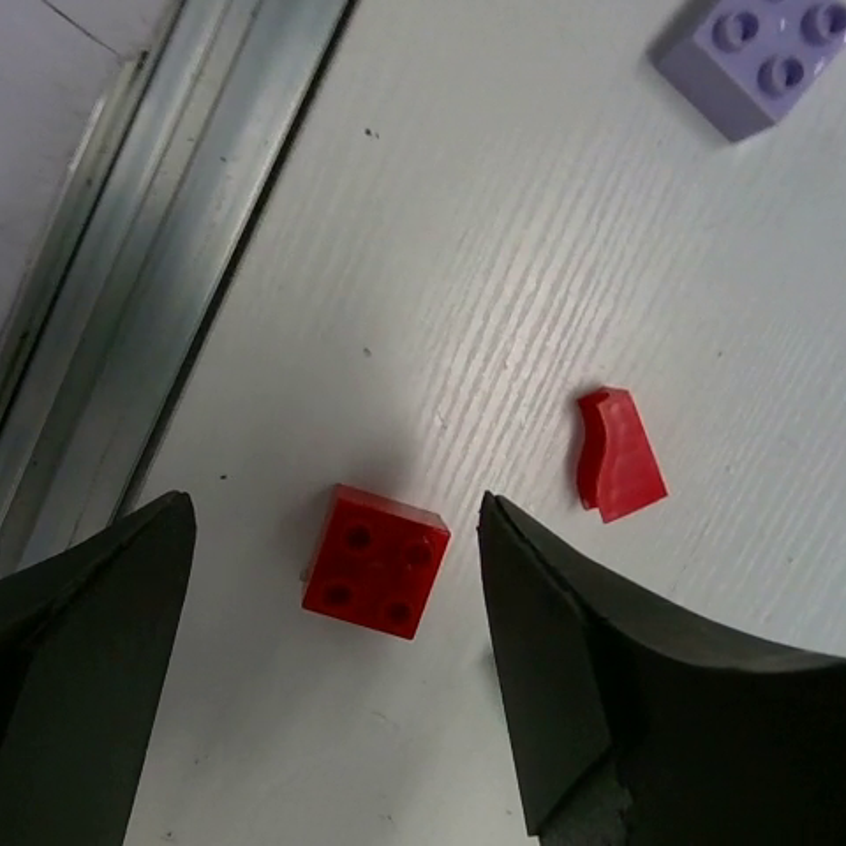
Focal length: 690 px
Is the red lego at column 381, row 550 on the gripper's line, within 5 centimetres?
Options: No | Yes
Yes
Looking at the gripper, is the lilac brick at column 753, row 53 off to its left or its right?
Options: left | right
right
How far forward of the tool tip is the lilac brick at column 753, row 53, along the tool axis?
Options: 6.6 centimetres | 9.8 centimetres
9.8 centimetres
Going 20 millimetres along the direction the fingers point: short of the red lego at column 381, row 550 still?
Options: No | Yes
No
